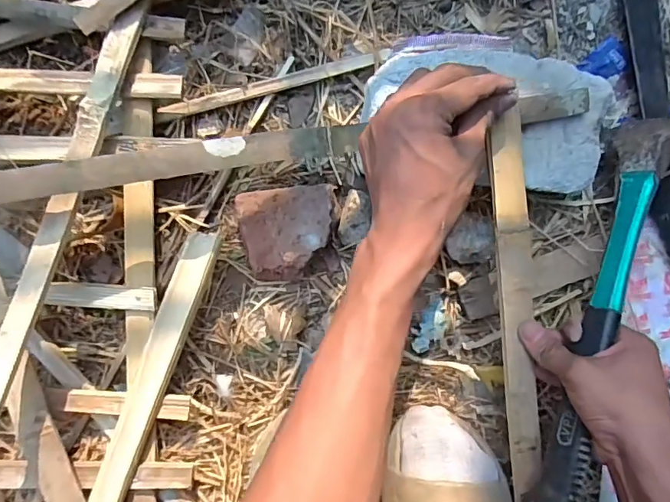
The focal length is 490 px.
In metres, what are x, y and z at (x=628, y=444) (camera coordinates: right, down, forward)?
(0.190, 0.126, 0.306)

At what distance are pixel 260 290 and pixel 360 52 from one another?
0.754 feet

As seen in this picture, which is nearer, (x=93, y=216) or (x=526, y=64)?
(x=526, y=64)

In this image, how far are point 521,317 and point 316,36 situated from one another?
0.296 meters

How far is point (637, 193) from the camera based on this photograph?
0.378 m

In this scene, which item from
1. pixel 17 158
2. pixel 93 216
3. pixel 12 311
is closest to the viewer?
pixel 12 311

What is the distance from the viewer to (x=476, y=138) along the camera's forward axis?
318mm

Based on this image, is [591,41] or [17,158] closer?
[17,158]

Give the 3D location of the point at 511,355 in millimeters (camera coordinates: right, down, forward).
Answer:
(143, 85, 386)

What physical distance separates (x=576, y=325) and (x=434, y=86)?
0.220 metres

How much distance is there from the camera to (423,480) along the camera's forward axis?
405mm

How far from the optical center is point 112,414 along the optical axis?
41.1 centimetres

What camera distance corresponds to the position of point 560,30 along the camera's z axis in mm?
448

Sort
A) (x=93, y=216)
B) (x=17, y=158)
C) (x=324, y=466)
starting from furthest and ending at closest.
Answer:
(x=93, y=216) → (x=17, y=158) → (x=324, y=466)

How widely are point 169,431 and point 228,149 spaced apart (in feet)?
0.848

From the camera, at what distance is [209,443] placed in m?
0.443

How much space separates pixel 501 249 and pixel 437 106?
0.136 m

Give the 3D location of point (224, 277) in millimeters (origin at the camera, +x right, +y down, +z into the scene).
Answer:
(-99, 24, 445)

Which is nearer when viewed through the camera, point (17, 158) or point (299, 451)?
point (299, 451)

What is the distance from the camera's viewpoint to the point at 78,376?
1.415 ft

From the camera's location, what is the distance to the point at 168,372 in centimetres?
40.0

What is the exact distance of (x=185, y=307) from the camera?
0.396 meters

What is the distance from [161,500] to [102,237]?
0.758ft
